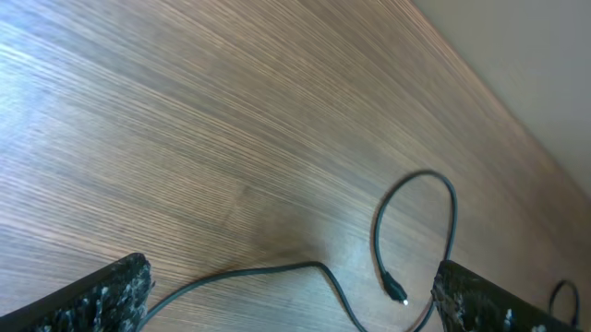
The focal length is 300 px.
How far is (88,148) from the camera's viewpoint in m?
0.225

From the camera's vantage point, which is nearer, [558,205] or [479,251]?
[479,251]

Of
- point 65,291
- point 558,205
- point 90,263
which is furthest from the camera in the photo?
point 558,205

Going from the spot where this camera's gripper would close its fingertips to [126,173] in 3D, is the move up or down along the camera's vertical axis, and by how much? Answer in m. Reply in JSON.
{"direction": "up", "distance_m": 0.028}

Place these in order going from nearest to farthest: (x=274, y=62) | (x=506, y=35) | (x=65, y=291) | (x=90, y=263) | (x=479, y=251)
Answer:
1. (x=65, y=291)
2. (x=90, y=263)
3. (x=274, y=62)
4. (x=506, y=35)
5. (x=479, y=251)

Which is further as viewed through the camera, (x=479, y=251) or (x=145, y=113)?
(x=479, y=251)

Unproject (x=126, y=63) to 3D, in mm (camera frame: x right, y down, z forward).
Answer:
(-132, -81, 232)

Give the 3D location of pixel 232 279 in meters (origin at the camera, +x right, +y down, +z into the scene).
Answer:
(-0.061, 0.109, 0.286)

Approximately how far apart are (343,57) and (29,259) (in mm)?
326

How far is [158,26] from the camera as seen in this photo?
0.240 meters

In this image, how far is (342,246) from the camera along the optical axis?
0.343 meters

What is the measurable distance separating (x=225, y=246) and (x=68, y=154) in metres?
0.146

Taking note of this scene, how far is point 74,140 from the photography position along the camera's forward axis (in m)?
0.221

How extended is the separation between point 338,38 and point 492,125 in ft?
0.991

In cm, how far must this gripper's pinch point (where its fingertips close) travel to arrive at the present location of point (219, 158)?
19.4

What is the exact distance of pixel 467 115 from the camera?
427 mm

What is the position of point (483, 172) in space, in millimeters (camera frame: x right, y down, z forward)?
(287, 10, 457)

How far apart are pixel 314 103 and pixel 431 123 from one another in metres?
0.181

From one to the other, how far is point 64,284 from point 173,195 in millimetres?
101

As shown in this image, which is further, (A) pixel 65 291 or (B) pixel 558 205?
(B) pixel 558 205

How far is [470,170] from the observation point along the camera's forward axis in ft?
1.446

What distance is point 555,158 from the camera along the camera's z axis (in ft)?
1.798

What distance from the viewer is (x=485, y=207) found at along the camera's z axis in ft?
1.533

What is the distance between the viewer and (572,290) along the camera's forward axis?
25.09 inches

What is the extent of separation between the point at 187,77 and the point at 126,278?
20.7 centimetres

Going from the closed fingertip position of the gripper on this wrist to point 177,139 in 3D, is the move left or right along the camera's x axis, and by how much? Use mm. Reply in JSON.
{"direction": "left", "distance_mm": 100}

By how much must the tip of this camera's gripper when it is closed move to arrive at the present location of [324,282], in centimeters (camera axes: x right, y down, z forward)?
(3.3, 9.7, 24.1)
